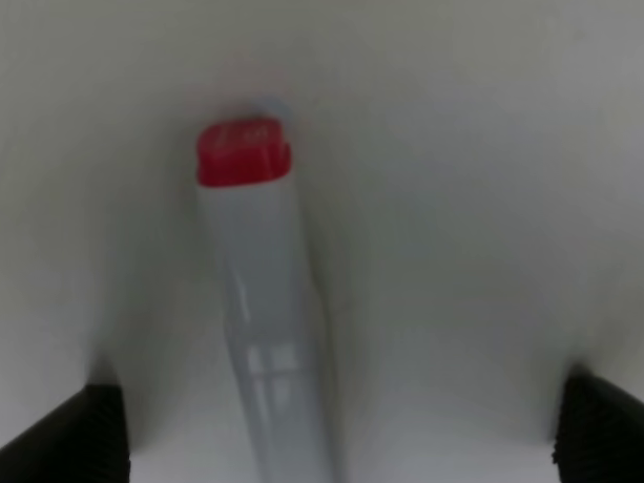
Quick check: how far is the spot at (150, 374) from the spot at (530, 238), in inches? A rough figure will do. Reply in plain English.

About 3 inches.

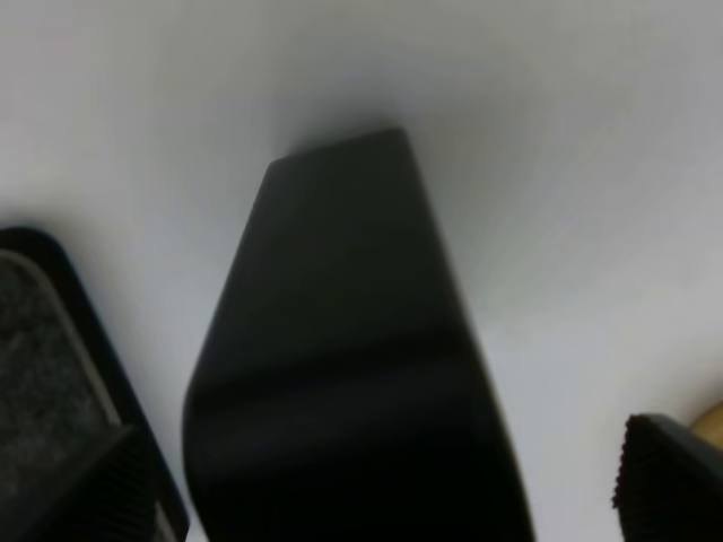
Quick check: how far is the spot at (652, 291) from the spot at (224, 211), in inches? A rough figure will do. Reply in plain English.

About 5 inches.

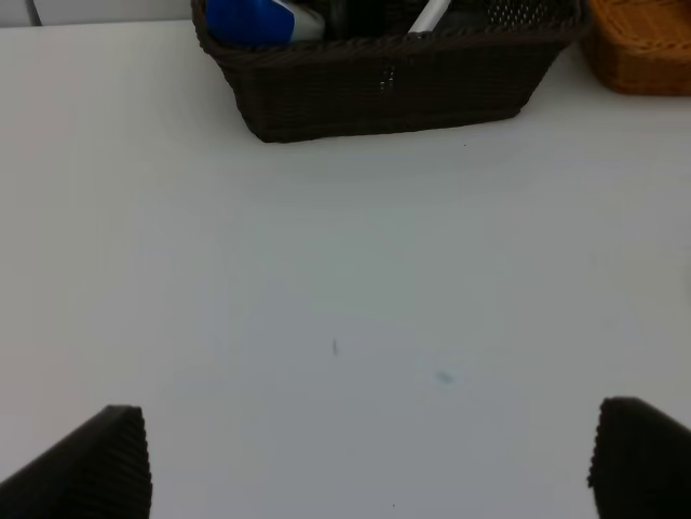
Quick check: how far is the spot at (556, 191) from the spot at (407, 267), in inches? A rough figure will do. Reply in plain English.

About 6 inches.

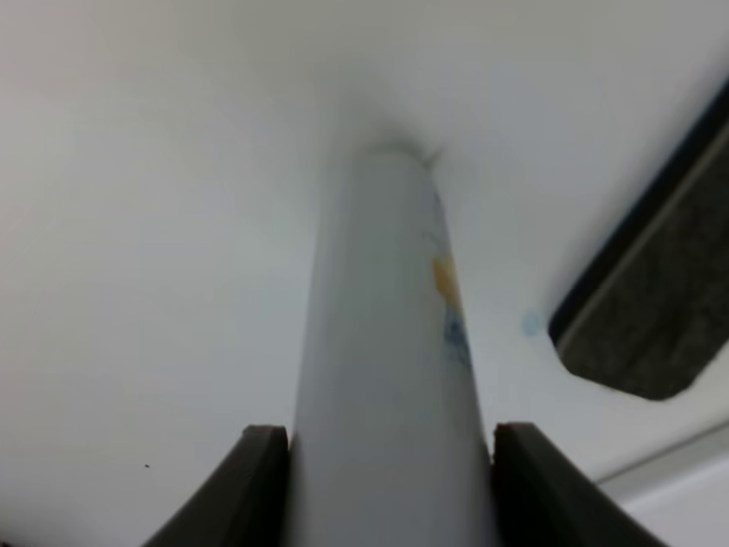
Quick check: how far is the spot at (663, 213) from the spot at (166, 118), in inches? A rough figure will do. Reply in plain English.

About 6 inches.

